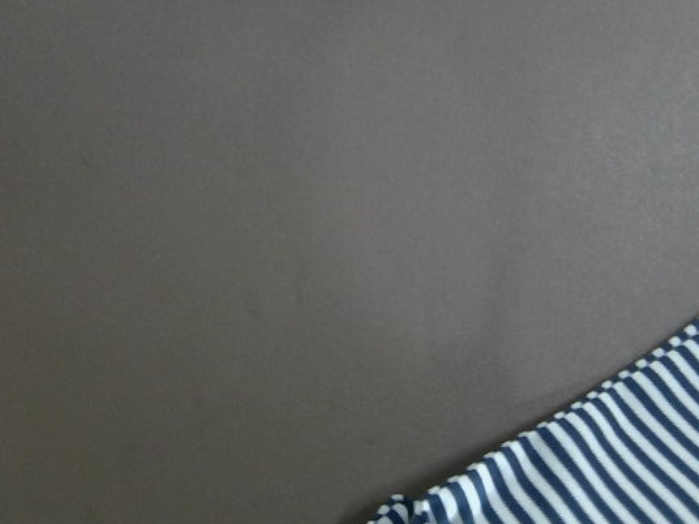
Compute the depth of the spot at <455, 248> in camera coordinates. Answer in mm. Leave out the unit.

178

camera to the spot at <249, 114> distance pls
Answer in mm. Leave out the unit.

179

Along the viewing direction, how far away is the spot at <13, 312>? Answer in mm. Leave out the unit.

164

In this photo, does the spot at <226, 338> lie less than 400 mm from the point the shot was taken from? Reply YES or NO.

YES

distance the spot at <455, 248> and the spot at <13, 312>
Answer in mm. Leave out the unit.

124

How far does the spot at <562, 133> sit from the spot at <557, 312>? Answer in mm. Leave out the unit.

55

